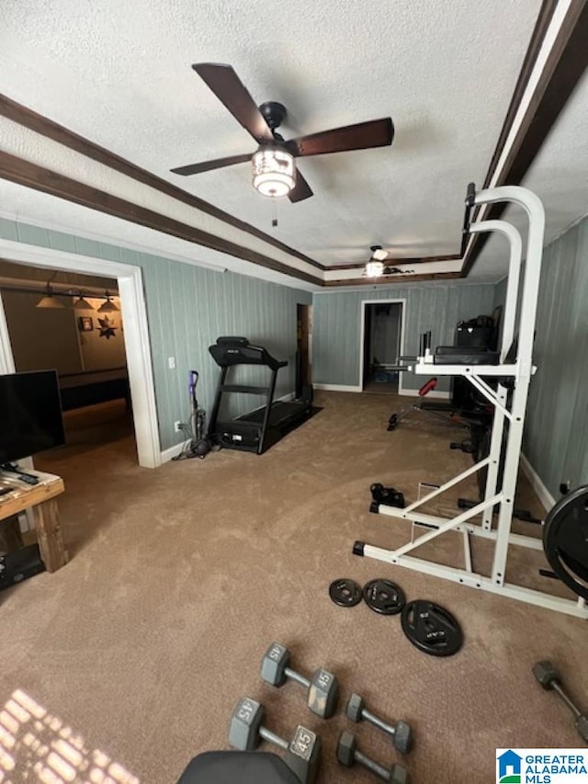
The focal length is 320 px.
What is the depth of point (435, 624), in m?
1.57
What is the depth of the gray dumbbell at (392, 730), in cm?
116.2
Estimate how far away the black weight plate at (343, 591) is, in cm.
179.6
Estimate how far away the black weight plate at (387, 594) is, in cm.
176.2
